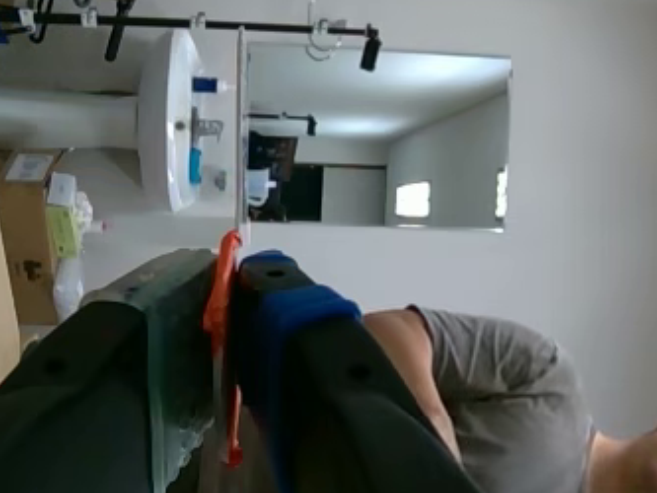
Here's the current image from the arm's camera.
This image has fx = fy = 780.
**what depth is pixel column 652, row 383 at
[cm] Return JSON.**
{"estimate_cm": 264.6}

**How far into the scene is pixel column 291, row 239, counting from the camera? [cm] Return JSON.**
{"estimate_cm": 255.3}

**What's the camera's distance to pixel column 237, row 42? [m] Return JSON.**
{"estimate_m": 2.487}

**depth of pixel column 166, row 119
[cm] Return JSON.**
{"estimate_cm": 218.4}

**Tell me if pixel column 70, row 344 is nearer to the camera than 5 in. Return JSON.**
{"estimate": true}

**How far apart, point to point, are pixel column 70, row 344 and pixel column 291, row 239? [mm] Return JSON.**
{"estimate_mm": 2462}

